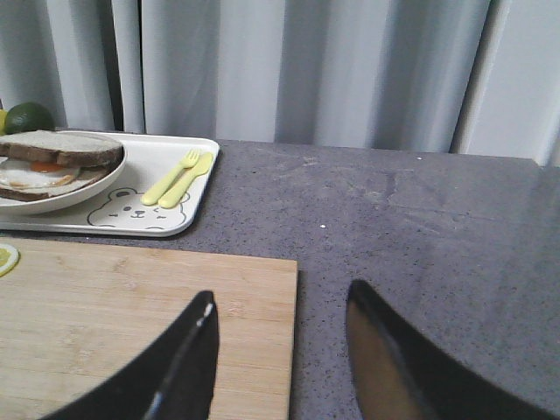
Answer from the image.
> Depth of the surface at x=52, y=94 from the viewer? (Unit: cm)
76.9
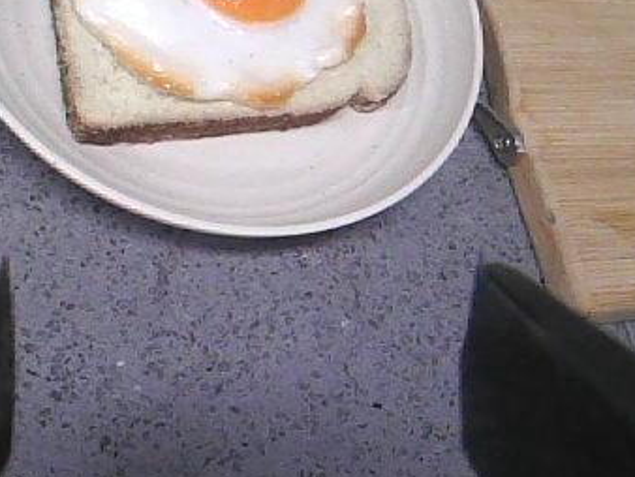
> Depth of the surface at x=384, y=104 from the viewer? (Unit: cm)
33.8
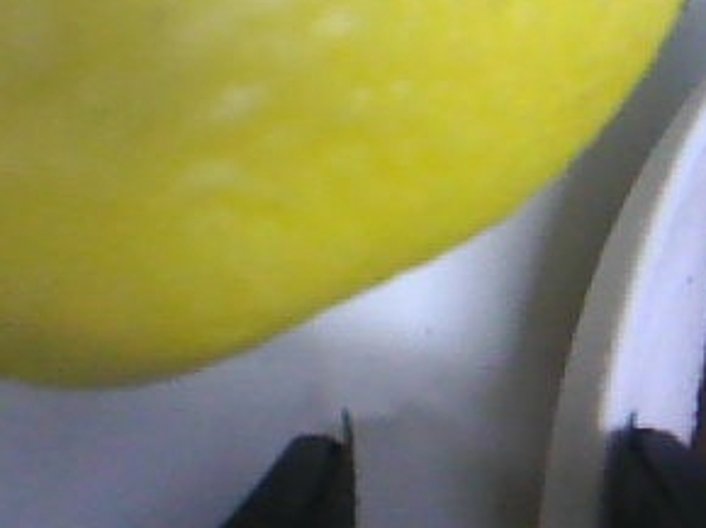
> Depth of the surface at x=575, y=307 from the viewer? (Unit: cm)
15.1
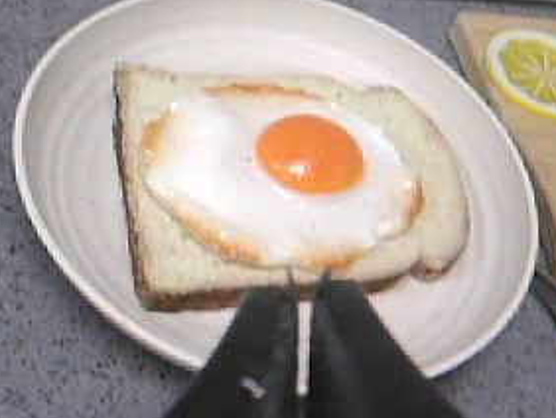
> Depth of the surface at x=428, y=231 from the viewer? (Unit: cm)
36.3
